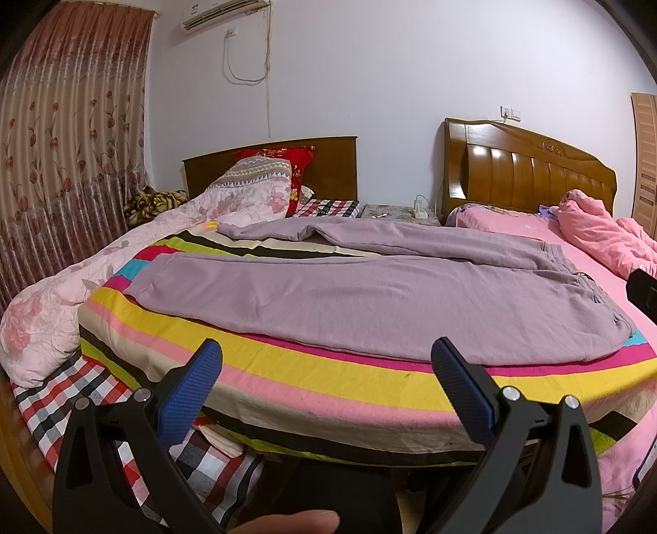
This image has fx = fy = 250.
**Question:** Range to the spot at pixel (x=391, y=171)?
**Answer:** 63.8 in.

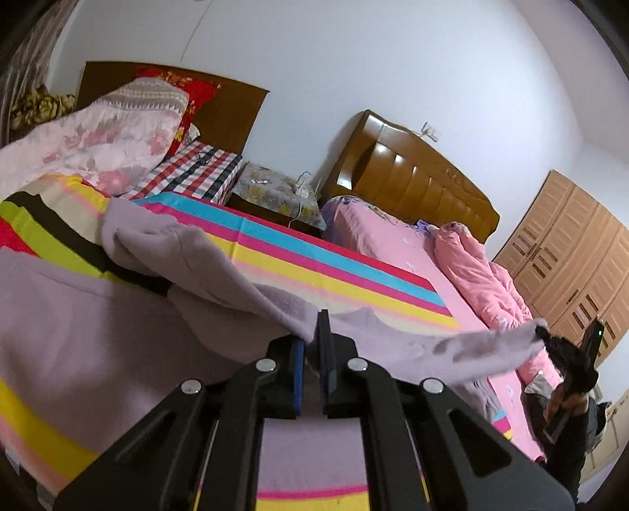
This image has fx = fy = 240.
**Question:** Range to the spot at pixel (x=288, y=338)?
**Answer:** 3.9 in.

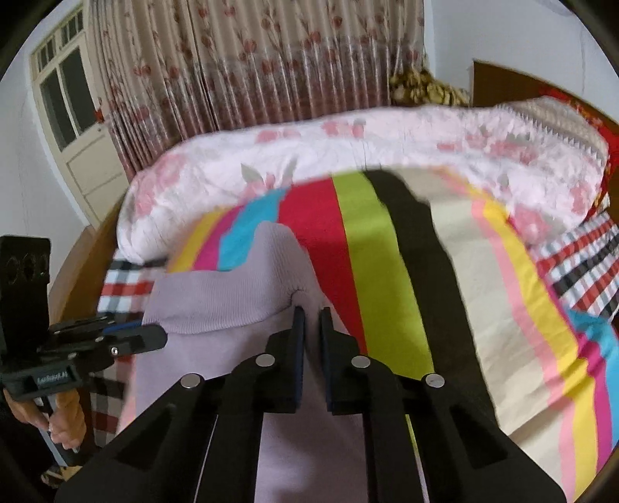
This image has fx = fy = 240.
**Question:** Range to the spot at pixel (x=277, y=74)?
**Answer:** 49.0 in.

